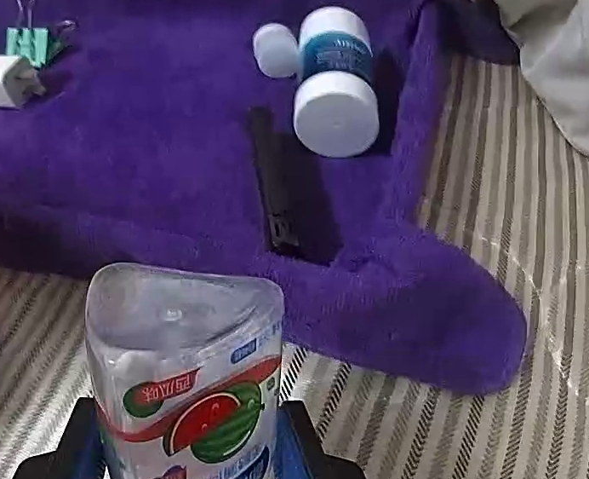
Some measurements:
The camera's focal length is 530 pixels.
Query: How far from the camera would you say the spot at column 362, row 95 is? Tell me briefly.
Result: The distance from the camera to the spot at column 362, row 95 is 0.204 meters.
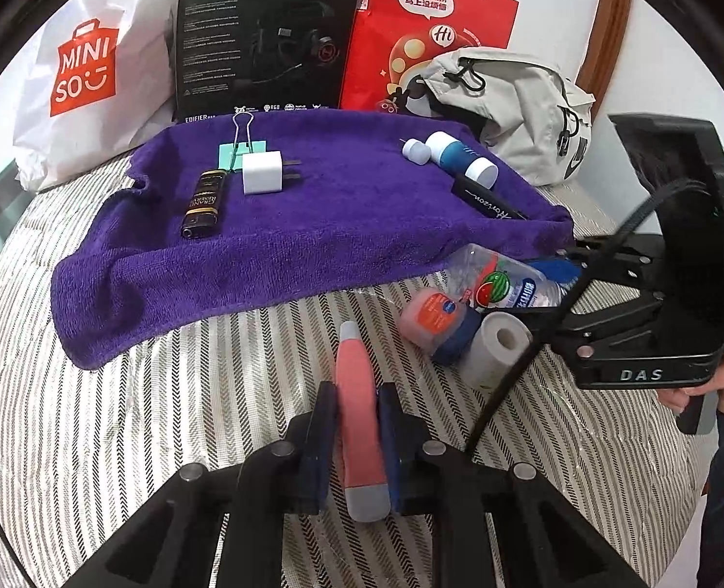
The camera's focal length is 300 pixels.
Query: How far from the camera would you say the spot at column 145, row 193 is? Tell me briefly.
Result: The distance from the camera to the spot at column 145, row 193 is 0.143 meters.
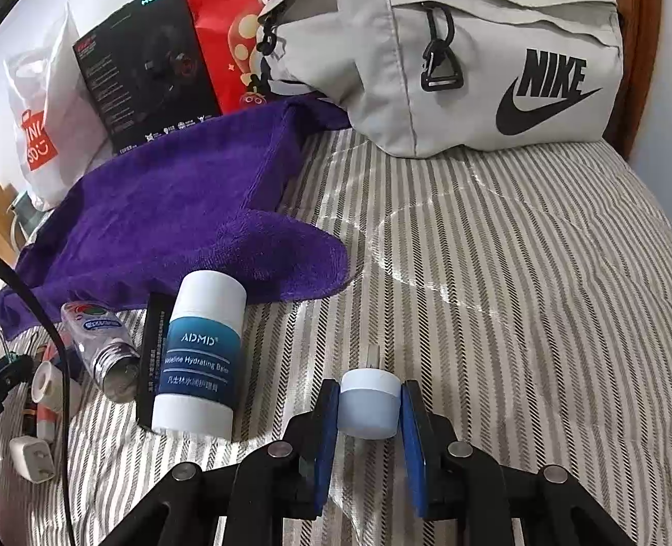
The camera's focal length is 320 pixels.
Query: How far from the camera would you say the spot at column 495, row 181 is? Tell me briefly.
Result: The distance from the camera to the spot at column 495, row 181 is 0.207 meters.
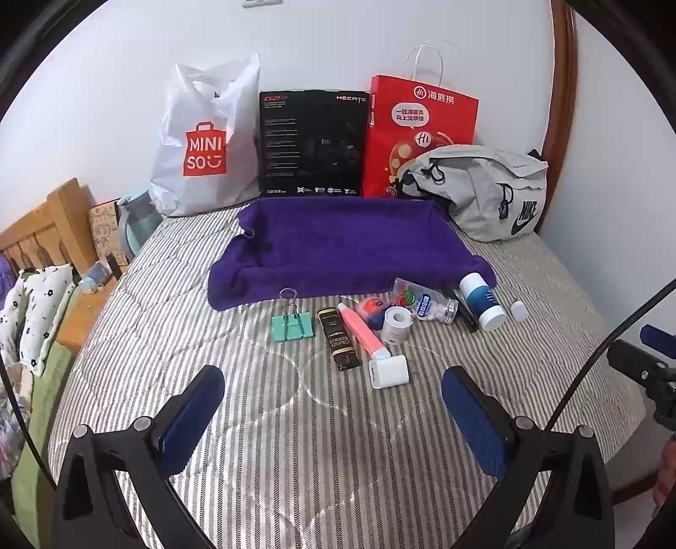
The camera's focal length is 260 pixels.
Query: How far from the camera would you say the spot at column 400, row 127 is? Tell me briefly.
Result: The distance from the camera to the spot at column 400, row 127 is 0.410 meters.
